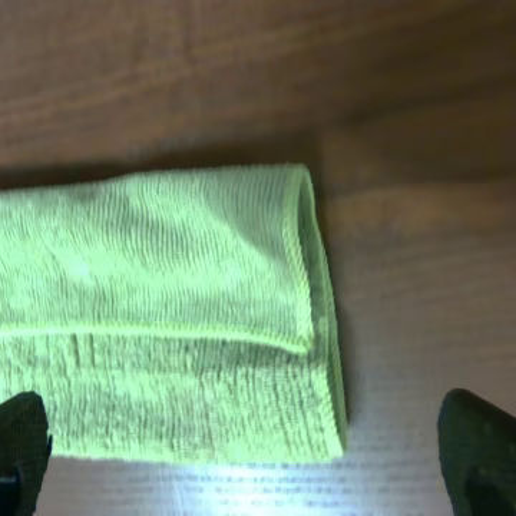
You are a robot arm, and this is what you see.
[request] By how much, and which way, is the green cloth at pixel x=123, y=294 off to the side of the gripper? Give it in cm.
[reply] 4.5 cm to the left.
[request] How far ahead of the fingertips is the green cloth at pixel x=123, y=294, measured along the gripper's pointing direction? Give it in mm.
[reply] 90 mm.
